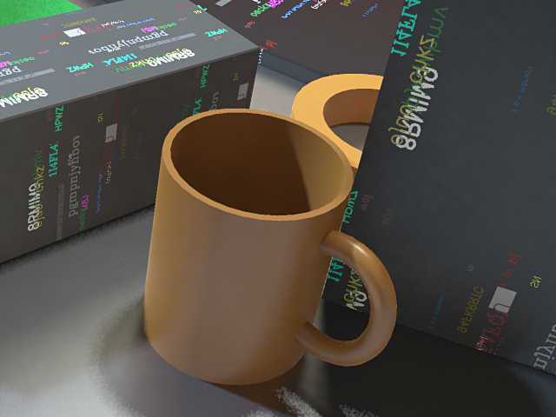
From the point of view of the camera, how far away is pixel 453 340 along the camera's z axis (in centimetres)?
43.0

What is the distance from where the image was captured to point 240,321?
0.36 meters

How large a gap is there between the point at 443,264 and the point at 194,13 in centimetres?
18.4

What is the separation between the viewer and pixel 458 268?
0.41 meters

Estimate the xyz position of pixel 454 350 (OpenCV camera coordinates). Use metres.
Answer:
(0.081, 0.065, 0.427)

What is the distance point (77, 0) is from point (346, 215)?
12.47 inches

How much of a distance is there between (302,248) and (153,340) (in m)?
0.09

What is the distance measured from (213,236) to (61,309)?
3.86 inches

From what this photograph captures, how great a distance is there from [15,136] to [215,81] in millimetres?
109

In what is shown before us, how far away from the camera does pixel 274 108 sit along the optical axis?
57.0 cm

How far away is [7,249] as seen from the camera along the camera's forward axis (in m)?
0.42

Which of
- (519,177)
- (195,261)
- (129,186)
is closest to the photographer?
(195,261)

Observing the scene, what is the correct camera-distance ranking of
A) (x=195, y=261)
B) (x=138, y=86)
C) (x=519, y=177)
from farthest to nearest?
(x=138, y=86)
(x=519, y=177)
(x=195, y=261)

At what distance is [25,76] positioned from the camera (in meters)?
0.40

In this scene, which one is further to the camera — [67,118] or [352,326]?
[352,326]

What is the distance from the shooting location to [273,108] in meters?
0.57

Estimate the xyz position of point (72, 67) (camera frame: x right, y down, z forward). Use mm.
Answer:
(-91, -63, 416)

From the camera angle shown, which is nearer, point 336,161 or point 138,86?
point 336,161

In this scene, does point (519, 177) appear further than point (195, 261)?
Yes

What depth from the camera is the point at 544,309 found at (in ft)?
1.34

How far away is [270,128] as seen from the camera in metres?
0.40

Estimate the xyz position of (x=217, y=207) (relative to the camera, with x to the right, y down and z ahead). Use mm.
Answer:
(-22, 0, 335)

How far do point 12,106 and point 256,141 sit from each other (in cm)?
10.2
